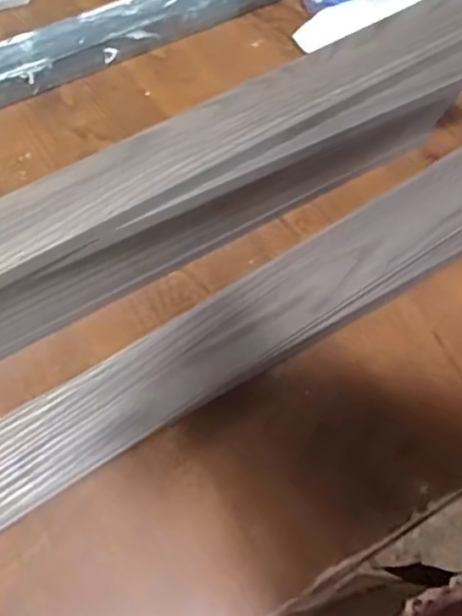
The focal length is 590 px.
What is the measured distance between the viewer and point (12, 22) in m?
0.63

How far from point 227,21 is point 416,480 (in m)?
0.52

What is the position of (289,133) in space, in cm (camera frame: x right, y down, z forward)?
(3.8, -12.2, 40.4)

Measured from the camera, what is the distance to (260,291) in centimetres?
40.4

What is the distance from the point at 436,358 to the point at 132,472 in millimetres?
244

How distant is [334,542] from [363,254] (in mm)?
189

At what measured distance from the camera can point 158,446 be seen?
1.390 feet

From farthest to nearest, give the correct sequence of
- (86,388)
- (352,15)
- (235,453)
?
(352,15), (235,453), (86,388)

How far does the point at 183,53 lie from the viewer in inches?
24.96

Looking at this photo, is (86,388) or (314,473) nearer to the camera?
(86,388)

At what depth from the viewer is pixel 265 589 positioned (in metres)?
0.40

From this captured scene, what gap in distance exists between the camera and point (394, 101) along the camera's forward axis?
1.471 ft

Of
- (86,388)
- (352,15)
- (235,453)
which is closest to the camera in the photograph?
(86,388)

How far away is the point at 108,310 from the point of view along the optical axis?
1.535 ft

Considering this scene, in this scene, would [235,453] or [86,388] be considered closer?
[86,388]

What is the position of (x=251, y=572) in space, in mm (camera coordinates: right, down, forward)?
(8, 162, 407)

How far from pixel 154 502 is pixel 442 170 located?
32.2cm

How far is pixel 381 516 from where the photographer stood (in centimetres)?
42.8

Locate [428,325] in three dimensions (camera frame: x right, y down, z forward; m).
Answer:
(0.149, 0.009, 0.502)

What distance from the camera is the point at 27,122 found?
1.840 ft

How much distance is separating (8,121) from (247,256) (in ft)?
0.93

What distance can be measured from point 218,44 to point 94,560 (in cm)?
53.3
